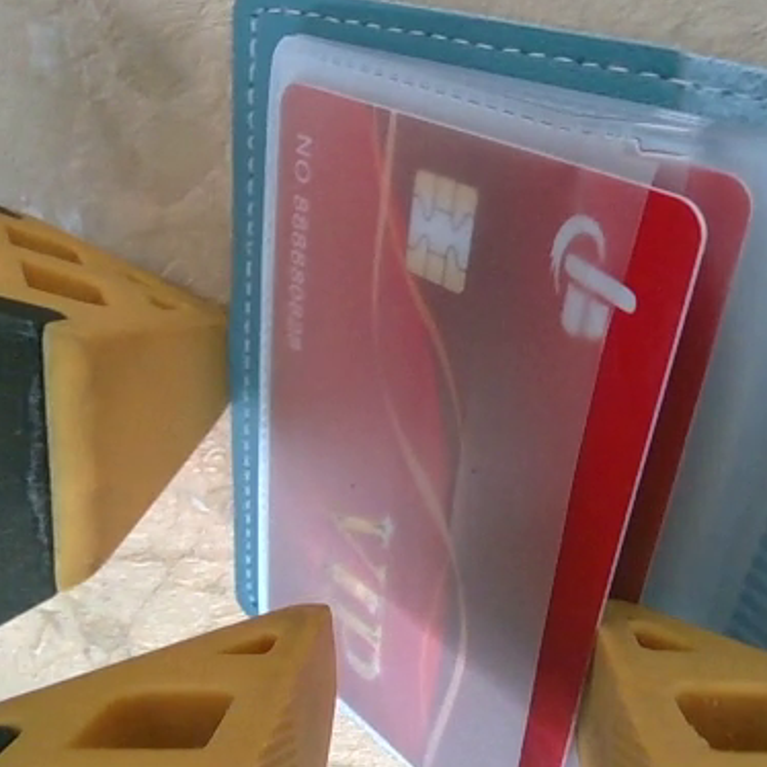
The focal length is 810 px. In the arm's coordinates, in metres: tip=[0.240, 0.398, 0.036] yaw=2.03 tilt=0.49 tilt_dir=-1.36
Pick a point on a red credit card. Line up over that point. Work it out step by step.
Red credit card: at (417, 417)
Spot straight below the gripper: (459, 634)
Gap right in the image: about -0.007 m
Gap up in the image: about 0.026 m
Image right, in the arm's axes = (cos(yaw), sin(yaw)) = (cos(2.03), sin(2.03)) = (-0.443, 0.896)
Image up, in the arm's axes = (-sin(yaw), cos(yaw)) = (-0.896, -0.443)
Move = gap right * image right + gap up * image up = -0.007 * (-0.443, 0.896) + 0.026 * (-0.896, -0.443) = (-0.020, -0.018) m
Target = tip + move = (0.240, 0.398) + (-0.020, -0.018) = (0.220, 0.380) m
Distance to move = sqrt((-0.020)^2 + (-0.018)^2) = 0.027 m
Already lined up (within 0.02 m)? 0.027 >= 0.02, so no
